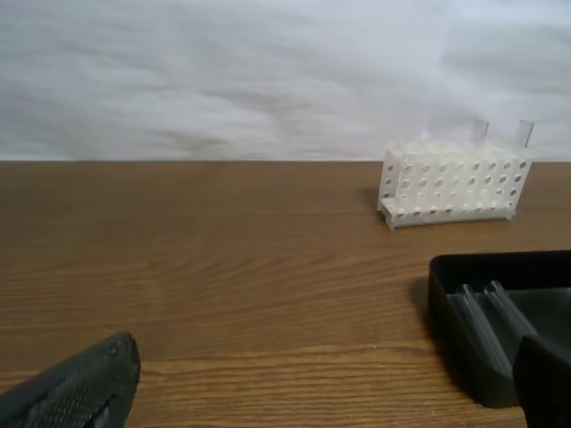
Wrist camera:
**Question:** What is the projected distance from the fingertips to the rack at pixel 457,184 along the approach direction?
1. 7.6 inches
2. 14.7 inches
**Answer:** 2. 14.7 inches

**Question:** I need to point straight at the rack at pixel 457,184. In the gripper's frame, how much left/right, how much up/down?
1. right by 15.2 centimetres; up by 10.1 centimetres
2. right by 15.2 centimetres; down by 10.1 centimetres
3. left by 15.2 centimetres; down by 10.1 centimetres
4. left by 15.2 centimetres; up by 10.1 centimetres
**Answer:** 2. right by 15.2 centimetres; down by 10.1 centimetres

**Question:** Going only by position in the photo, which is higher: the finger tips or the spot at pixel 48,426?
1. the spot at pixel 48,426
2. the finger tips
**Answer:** 2. the finger tips

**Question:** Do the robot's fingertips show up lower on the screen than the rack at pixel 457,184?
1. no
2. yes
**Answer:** 2. yes

